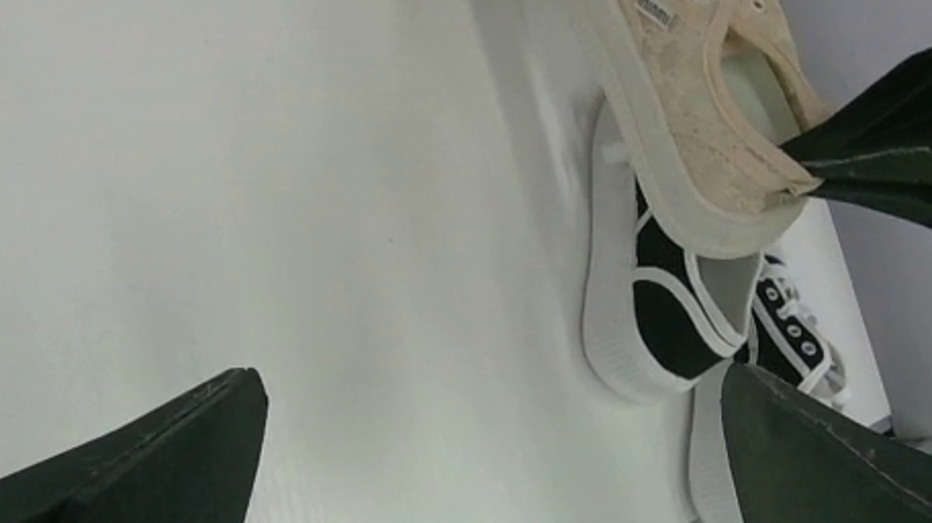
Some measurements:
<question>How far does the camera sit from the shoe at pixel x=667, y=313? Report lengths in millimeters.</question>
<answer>450 mm</answer>
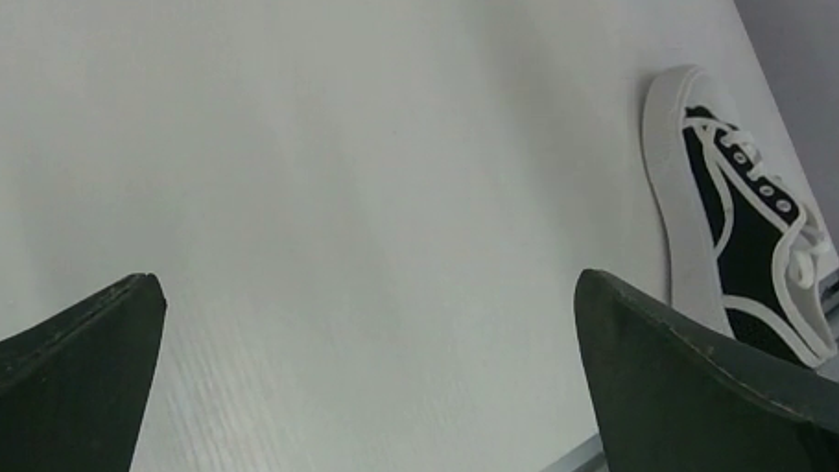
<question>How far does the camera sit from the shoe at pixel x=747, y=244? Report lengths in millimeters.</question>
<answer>465 mm</answer>
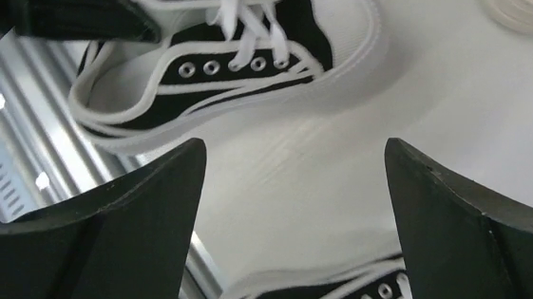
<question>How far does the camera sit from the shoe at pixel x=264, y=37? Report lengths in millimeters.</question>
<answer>239 mm</answer>
